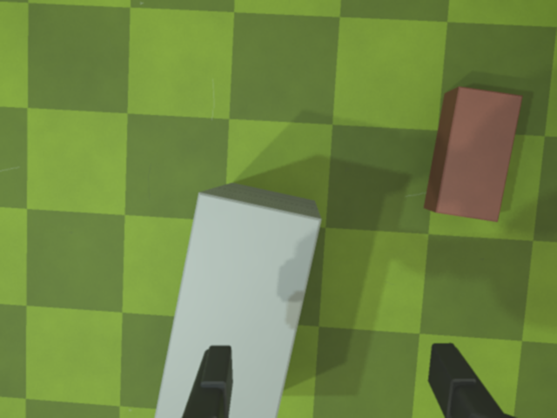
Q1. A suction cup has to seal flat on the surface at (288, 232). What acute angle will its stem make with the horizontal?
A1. 90 degrees.

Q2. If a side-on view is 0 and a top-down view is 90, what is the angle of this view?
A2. 84 degrees.

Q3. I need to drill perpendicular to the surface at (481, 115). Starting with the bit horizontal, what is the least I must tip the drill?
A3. 90 degrees.

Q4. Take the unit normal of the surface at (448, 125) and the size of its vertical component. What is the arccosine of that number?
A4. 89 degrees.

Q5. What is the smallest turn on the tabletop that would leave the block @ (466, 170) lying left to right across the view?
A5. 81 degrees.

